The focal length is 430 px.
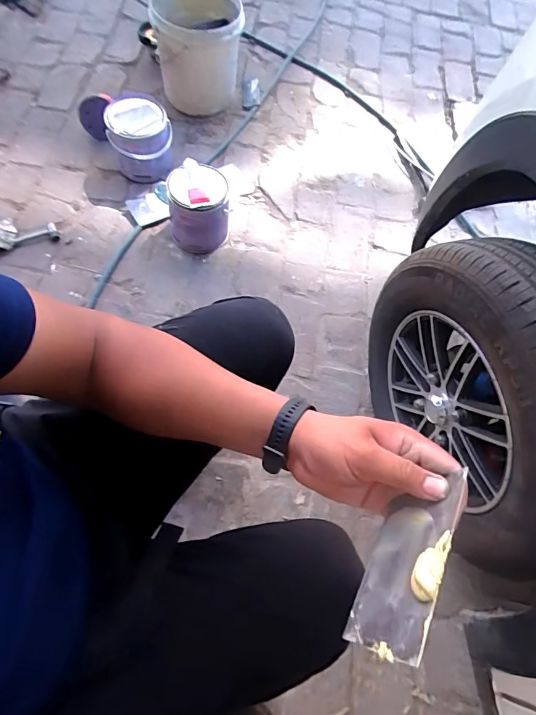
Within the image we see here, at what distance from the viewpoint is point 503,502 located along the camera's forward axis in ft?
1.996

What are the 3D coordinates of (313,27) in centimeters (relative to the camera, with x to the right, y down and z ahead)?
(16.7, -121.5, 156.6)

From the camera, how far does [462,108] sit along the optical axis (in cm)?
152.5

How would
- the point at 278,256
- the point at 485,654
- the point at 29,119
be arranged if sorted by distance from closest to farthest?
the point at 485,654, the point at 278,256, the point at 29,119

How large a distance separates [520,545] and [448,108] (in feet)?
4.925

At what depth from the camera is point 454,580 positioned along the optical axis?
2.869 ft

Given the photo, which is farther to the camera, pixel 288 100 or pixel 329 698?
pixel 288 100

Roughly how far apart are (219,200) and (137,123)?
1.136ft

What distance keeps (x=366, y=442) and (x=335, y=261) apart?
0.932 metres

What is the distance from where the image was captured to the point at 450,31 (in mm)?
1750

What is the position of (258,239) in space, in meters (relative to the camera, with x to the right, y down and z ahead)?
(-0.027, -0.334, 1.204)

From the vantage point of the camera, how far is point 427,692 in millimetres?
801

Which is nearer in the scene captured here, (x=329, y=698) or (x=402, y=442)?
(x=402, y=442)

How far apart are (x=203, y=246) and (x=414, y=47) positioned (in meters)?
1.251

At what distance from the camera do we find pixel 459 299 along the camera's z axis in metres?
0.622

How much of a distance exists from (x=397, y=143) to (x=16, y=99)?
4.035 feet

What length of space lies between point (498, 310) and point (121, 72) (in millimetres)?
1448

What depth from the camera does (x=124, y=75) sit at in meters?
1.392

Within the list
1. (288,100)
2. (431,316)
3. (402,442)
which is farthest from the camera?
(288,100)

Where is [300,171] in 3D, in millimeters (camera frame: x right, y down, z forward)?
(103, -580, 1324)

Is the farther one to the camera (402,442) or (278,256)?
(278,256)

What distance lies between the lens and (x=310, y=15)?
163.9 centimetres

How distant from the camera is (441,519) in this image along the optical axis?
0.311m
